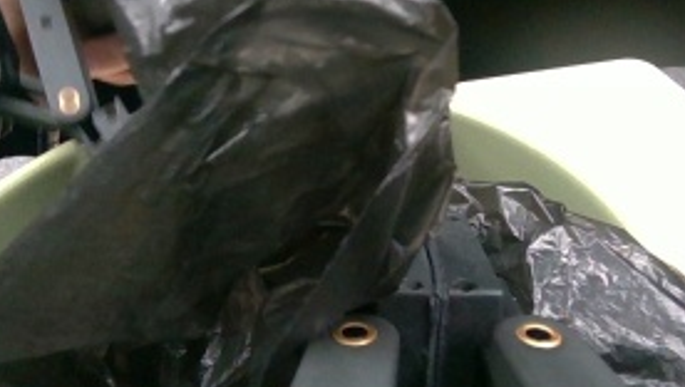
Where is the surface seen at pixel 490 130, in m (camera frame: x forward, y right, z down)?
(0.189, 0.052, -0.022)

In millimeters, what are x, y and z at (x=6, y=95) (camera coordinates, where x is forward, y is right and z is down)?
(151, -92, -27)

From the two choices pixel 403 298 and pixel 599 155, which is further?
pixel 599 155

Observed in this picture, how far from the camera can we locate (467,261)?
0.083 m

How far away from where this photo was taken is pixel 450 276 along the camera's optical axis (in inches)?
3.16

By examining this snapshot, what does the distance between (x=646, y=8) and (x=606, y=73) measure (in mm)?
959

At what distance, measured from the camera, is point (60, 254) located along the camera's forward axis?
0.076 metres

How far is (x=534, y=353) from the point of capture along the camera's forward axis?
6.7 centimetres

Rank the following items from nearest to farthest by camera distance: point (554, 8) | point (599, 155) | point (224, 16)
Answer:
point (224, 16) → point (599, 155) → point (554, 8)

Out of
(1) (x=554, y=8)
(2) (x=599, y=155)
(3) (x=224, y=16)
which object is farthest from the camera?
(1) (x=554, y=8)

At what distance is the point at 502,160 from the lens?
190 mm

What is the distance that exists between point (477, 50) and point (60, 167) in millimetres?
1282

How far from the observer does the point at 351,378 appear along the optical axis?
0.064 m

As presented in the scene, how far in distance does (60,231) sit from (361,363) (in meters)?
0.045

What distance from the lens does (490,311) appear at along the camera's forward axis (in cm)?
7.6

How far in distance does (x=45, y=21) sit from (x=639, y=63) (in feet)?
2.040

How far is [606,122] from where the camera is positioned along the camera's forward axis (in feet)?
1.714

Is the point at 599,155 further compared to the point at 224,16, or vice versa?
the point at 599,155

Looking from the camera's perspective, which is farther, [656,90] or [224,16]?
[656,90]

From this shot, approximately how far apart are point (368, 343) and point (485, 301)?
0.018m

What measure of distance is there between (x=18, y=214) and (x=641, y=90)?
582 mm

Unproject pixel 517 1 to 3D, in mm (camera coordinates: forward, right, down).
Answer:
(1279, 418, -458)

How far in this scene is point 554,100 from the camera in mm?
555
